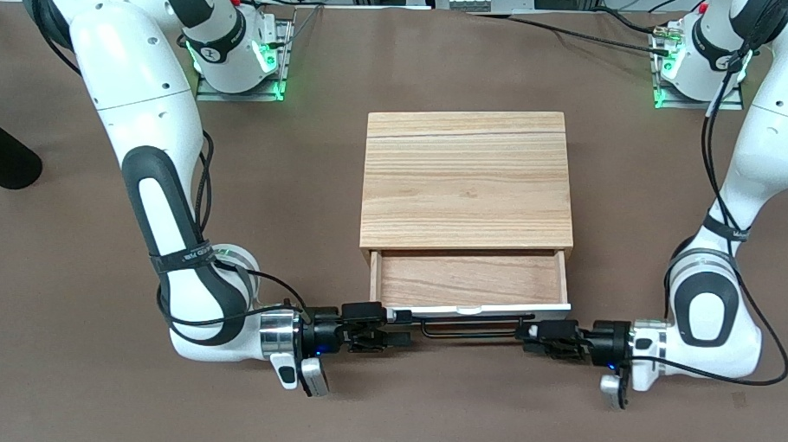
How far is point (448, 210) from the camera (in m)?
0.935
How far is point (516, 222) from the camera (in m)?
0.930
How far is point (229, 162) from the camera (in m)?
1.212
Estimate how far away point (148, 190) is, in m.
0.668
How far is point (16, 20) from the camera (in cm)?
134.0
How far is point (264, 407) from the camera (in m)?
1.043
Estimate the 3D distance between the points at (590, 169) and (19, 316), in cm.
118.4
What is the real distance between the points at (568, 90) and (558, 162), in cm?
39.1
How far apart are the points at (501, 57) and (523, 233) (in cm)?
57.3
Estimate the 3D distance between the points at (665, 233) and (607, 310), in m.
0.207
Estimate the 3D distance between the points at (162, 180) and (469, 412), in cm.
63.3
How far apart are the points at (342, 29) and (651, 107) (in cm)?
73.4
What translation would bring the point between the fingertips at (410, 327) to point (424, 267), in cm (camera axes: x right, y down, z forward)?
1.8, -10.0, 8.6
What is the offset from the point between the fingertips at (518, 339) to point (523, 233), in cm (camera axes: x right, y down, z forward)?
0.7, -17.6, -2.0
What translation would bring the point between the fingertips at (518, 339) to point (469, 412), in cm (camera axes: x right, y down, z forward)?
-8.0, 14.3, 10.0
